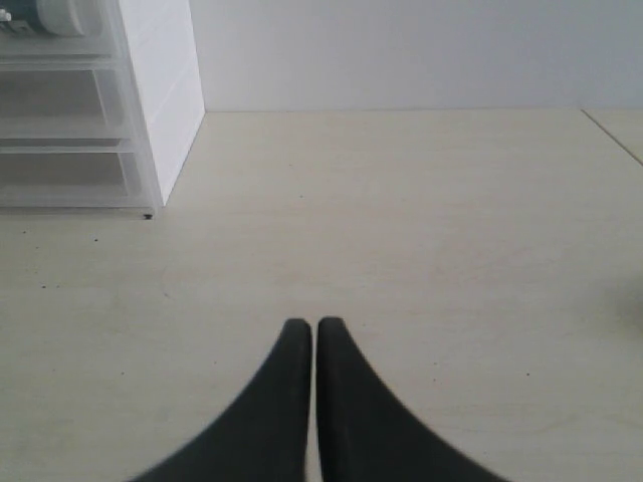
So how much further back is point 557,244 than point 333,329, then?
A: 669 millimeters
B: 159 millimeters
C: 78 millimeters
D: 327 millimeters
-> D: 327 millimeters
How far off is point 41,98 from whoever took this picture?
A: 231 millimeters
B: 418 millimeters
-> B: 418 millimeters
Could you estimate how far point 237,229 is from the camera?
A: 865 millimeters
B: 456 millimeters
-> B: 456 millimeters
Using depth, how far is point 41,98 from point 516,260?
A: 826 millimeters
B: 420 millimeters
-> B: 420 millimeters
Point 237,229 is how far from point 258,275?
A: 36 millimeters
B: 69 millimeters
-> B: 69 millimeters
Estimate the real-world distance between point 396,302 and point 557,244.
A: 596 millimeters
B: 165 millimeters
C: 254 millimeters
D: 389 millimeters
-> B: 165 millimeters
How far does the camera sit from point 396,302?
A: 122 millimeters
B: 69 millimeters
C: 214 millimeters
D: 377 millimeters
-> D: 377 millimeters
